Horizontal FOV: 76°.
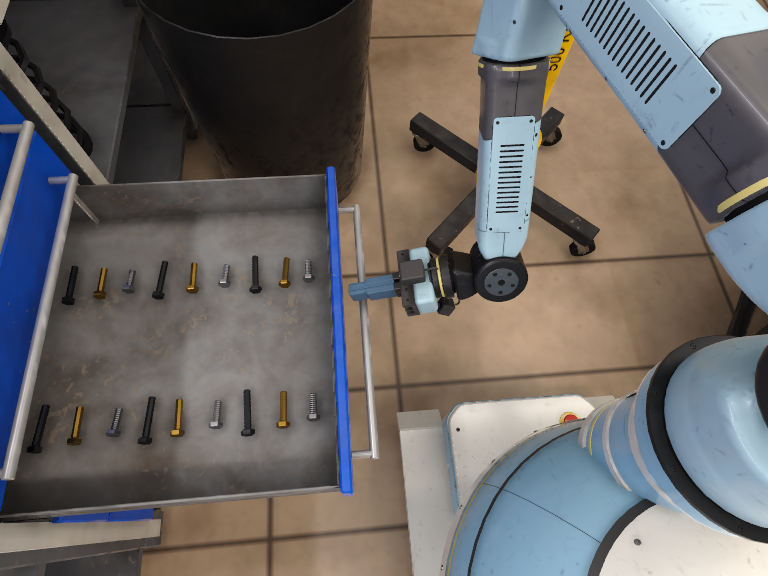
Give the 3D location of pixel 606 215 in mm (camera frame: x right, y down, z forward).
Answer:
(706, -230, 1562)

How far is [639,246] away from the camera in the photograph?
1518 millimetres

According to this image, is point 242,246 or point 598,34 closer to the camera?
point 598,34

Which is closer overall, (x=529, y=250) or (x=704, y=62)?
(x=704, y=62)

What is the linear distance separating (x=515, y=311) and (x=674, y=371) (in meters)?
0.94

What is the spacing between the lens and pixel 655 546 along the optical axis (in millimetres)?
505

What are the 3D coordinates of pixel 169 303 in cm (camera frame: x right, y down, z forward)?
(-38.0, 2.7, 87.3)

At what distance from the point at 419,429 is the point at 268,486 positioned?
17.91 inches

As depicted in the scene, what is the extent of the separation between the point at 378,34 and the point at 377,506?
5.378 ft

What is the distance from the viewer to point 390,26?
74.48 inches

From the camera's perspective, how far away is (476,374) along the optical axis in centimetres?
133.1

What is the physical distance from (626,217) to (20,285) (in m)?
1.56

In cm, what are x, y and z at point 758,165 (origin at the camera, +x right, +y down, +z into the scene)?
(24.5, -8.0, 32.2)

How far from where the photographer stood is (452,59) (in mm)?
1829

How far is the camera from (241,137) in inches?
45.98

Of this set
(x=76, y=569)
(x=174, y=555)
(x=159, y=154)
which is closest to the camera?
(x=76, y=569)

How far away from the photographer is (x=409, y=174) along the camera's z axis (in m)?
1.60

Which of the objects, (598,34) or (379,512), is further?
(379,512)

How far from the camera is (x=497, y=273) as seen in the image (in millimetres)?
715

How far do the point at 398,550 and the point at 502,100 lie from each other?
3.324 feet

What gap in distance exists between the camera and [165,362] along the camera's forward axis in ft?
2.72

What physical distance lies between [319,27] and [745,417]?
90.6cm

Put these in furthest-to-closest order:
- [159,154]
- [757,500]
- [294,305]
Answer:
[159,154], [294,305], [757,500]
